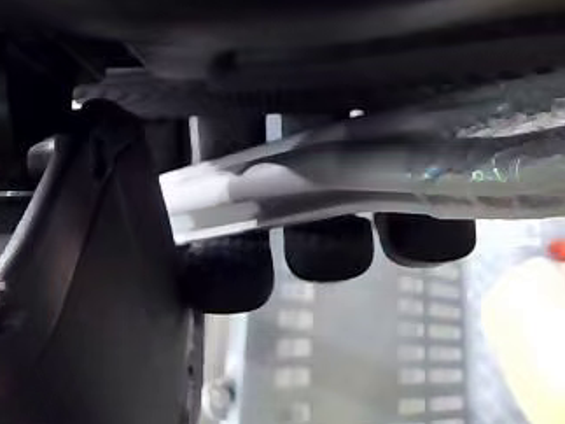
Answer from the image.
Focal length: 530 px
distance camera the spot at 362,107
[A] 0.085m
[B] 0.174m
[A] 0.085m
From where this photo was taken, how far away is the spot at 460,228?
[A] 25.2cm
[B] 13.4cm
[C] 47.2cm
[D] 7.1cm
[B] 13.4cm
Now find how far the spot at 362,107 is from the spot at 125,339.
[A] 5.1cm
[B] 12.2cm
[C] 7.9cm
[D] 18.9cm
[A] 5.1cm
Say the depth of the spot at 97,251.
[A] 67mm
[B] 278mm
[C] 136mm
[A] 67mm
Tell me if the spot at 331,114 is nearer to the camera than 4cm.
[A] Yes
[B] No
[B] No
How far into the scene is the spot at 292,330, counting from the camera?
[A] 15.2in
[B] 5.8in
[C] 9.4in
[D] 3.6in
[C] 9.4in
